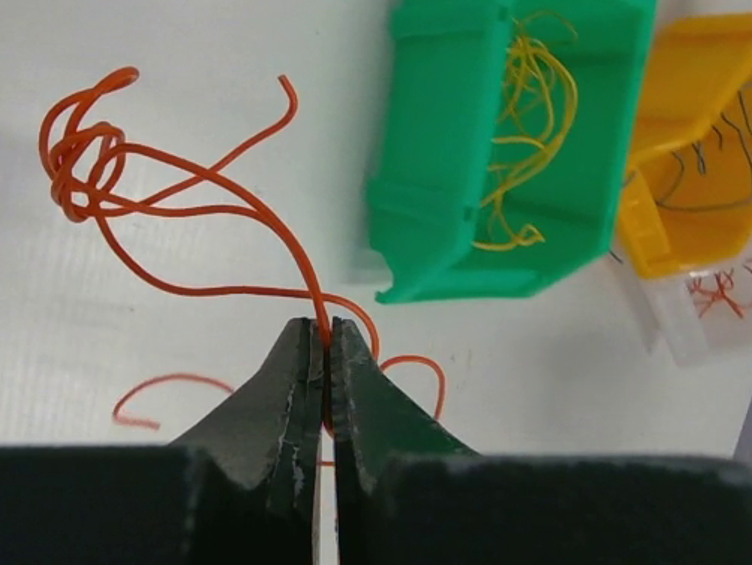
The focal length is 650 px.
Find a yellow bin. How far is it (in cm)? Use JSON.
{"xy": [707, 119], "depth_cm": 39.8}
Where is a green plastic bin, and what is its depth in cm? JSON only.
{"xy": [460, 9], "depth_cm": 30.4}
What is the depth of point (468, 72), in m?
0.30
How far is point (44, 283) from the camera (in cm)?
28.1
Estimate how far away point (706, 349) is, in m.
0.53
